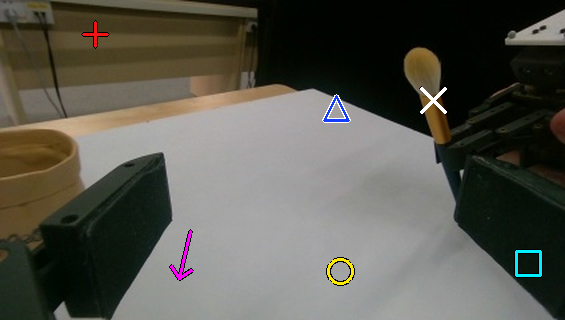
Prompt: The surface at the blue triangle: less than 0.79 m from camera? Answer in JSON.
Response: {"result": true}

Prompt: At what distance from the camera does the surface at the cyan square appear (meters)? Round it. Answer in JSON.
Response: {"result_m": 0.07}

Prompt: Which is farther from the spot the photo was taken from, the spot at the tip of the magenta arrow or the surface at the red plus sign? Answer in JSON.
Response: {"result": "surface at the red plus sign"}

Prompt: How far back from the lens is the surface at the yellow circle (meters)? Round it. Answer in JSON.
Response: {"result_m": 0.25}

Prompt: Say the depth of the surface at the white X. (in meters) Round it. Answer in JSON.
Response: {"result_m": 0.22}

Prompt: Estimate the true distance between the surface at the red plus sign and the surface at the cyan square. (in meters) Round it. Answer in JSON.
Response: {"result_m": 1.68}

